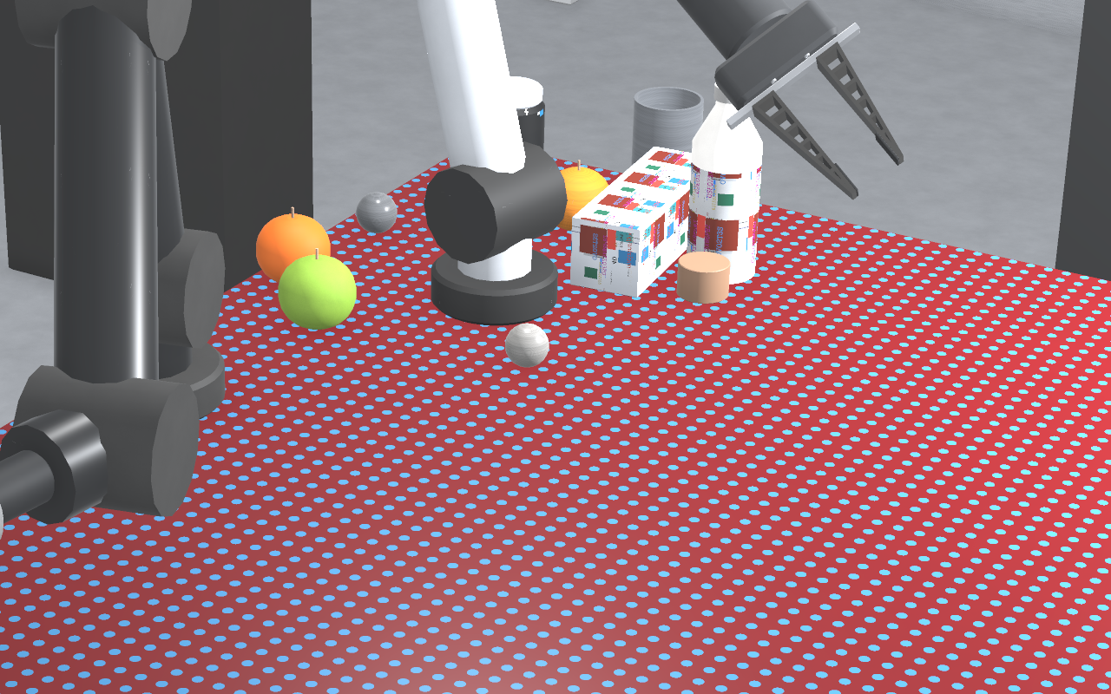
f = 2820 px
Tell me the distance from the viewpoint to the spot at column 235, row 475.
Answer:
2.3 m.
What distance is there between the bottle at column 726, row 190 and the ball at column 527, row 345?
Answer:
0.3 m.
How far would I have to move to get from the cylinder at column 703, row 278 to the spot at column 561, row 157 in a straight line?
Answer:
2.2 m.
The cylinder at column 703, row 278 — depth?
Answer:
2.6 m.
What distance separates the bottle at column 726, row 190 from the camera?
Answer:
2.6 m.
